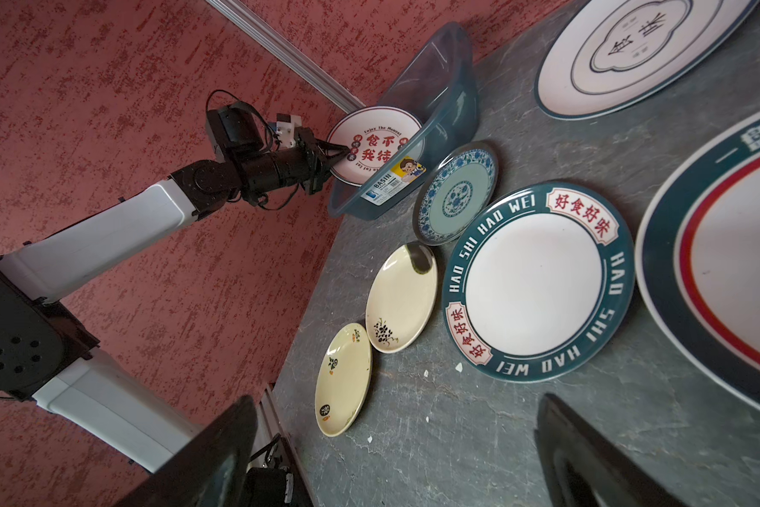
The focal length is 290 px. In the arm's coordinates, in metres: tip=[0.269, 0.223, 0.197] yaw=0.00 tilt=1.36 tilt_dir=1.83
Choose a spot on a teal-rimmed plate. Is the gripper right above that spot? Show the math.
Teal-rimmed plate: pixel (538, 285)
Going straight down, the gripper lands at: (617, 473)
Error right in the picture ≈ 0.004 m
Error up in the picture ≈ 0.129 m
Picture right, in the arm's axes = (cos(yaw), sin(yaw)) = (cos(0.00), sin(0.00)) = (1.000, 0.000)
Picture up, in the arm's axes = (-sin(yaw), cos(yaw)) = (0.000, 1.000)
Move = error right × picture right + error up × picture up = 0.004 × (1.000, 0.000) + 0.129 × (0.000, 1.000) = (0.004, 0.129) m
Target = tip + move = (0.269, 0.223) + (0.004, 0.129) = (0.273, 0.352) m
Distance to move = √(0.004² + 0.129²) = 0.129 m
Lined up (within 0.02 m)? 0.129 ≥ 0.02, so no
